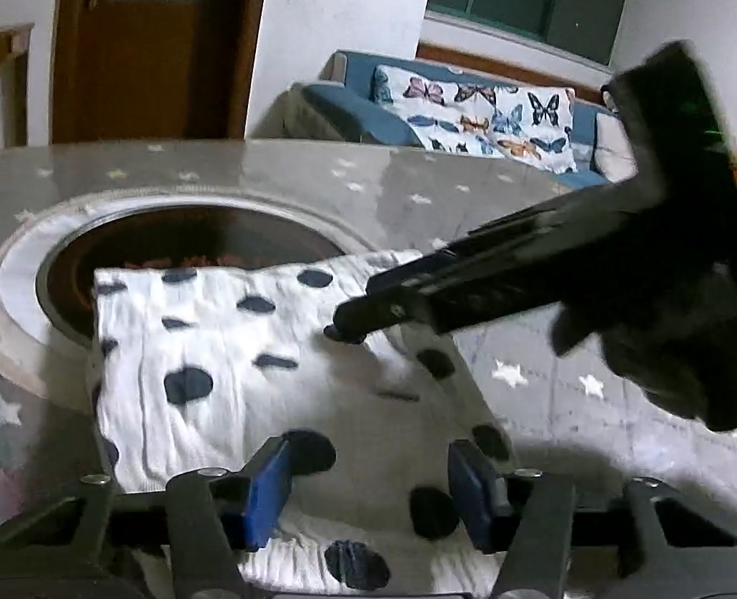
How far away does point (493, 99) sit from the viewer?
2.382m

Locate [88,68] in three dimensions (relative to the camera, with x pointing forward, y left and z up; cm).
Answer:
(198.8, 125.3, 105.0)

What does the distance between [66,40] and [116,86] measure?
390mm

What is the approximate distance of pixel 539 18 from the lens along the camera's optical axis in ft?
10.511

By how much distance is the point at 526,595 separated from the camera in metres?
0.058

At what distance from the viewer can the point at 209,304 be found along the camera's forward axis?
0.887 ft

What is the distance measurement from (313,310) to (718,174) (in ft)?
0.682

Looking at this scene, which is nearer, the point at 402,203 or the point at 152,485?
the point at 152,485

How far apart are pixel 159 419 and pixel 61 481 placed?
0.062 meters

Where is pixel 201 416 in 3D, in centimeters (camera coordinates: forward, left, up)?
(18.1, 6.0, -4.2)

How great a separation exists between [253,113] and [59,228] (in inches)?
80.16

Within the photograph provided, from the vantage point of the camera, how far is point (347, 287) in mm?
317

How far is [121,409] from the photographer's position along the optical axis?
0.175m

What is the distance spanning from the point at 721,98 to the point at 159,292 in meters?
3.664

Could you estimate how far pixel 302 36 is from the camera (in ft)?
6.996

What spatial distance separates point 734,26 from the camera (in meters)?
2.488

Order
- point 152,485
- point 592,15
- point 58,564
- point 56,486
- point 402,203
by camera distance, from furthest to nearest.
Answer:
1. point 592,15
2. point 402,203
3. point 56,486
4. point 152,485
5. point 58,564

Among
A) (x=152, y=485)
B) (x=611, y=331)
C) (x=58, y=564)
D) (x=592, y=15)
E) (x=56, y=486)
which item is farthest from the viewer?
(x=592, y=15)

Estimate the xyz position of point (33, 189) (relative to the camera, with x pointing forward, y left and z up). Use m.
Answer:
(0.436, 0.326, 0.111)

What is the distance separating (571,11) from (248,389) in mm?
4005

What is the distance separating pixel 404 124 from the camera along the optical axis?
1.674 meters

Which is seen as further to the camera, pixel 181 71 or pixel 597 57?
pixel 597 57
